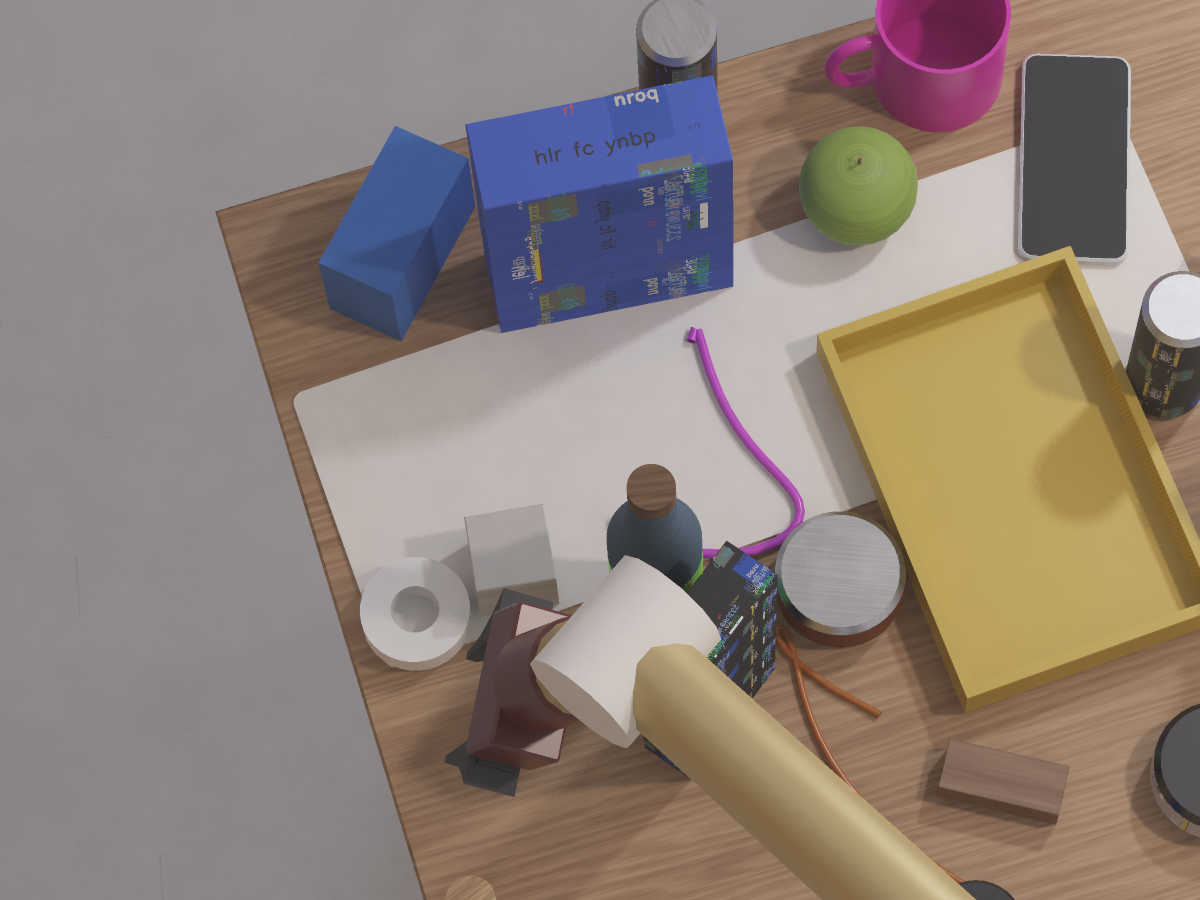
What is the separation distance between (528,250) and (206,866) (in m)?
1.052

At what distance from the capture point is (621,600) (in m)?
2.263

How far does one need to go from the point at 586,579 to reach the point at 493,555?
78 millimetres

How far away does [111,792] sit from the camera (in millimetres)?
3556

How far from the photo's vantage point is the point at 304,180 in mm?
3754

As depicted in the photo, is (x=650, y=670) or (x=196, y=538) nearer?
(x=650, y=670)

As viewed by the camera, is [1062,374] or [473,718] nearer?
[473,718]

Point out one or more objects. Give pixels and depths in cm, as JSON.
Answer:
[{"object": "tray", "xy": [1017, 477], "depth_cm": 271.3}, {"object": "can", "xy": [1168, 347], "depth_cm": 261.1}]

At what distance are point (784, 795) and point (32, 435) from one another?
63.39 inches

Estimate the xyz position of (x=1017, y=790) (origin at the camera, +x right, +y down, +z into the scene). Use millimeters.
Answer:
(266, 217, 2621)

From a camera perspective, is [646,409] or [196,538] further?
[196,538]

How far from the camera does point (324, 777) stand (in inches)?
139.96

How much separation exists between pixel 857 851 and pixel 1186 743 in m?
0.503

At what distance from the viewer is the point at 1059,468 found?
106.88 inches

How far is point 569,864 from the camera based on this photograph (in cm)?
263.7

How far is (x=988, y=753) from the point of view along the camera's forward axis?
2.630 m

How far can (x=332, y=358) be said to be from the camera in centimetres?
276.5

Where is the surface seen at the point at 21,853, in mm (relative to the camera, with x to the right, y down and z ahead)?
(-499, 348, 3540)
